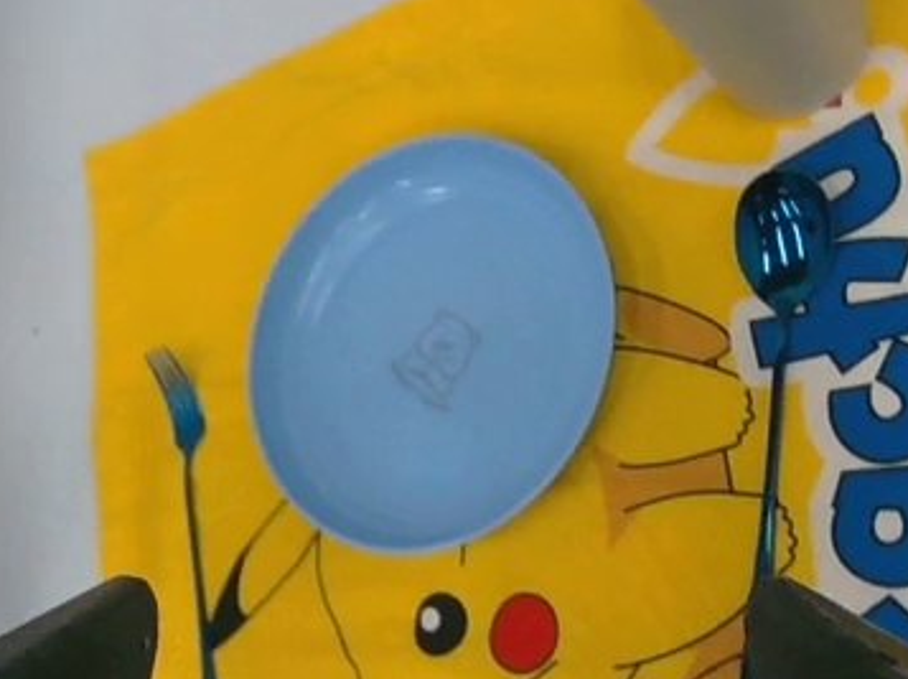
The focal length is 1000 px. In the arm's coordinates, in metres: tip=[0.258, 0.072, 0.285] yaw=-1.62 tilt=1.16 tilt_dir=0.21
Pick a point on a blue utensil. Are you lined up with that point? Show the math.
Blue utensil: at (782, 222)
Going straight down, the gripper lands at: (811, 638)
Offset right in the picture ≈ 0.005 m, ignoring height (the point only appears left of the landing spot because of the viewpoint)
Offset up in the picture ≈ 0.159 m
Picture right, in the arm's axes = (cos(yaw), sin(yaw)) = (cos(-1.62), sin(-1.62)) = (-0.049, -0.999)
Picture up, in the arm's axes = (-sin(yaw), cos(yaw)) = (0.999, -0.049)
Move = offset right · picture right + offset up · picture up = 0.005 · (-0.049, -0.999) + 0.159 · (0.999, -0.049) = (0.159, -0.013) m
New position = tip + move = (0.258, 0.072) + (0.159, -0.013) = (0.417, 0.059) m
Distance to move = √(0.159² + (-0.013)²) = 0.160 m
Lined up (within 0.02 m)? 0.160 ≥ 0.02, so no
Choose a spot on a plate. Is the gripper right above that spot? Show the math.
Plate: at (436, 311)
Going straight down, the gripper lands at: (811, 638)
Offset right in the picture ≈ -0.165 m
Offset up in the picture ≈ 0.159 m
Picture right, in the arm's axes = (cos(yaw), sin(yaw)) = (cos(-1.62), sin(-1.62)) = (-0.049, -0.999)
Picture up, in the arm's axes = (-sin(yaw), cos(yaw)) = (0.999, -0.049)
Move = offset right · picture right + offset up · picture up = -0.165 · (-0.049, -0.999) + 0.159 · (0.999, -0.049) = (0.167, 0.157) m
New position = tip + move = (0.258, 0.072) + (0.167, 0.157) = (0.425, 0.229) m
Distance to move = √(0.167² + 0.157²) = 0.229 m
Lined up (within 0.02 m)? 0.229 ≥ 0.02, so no
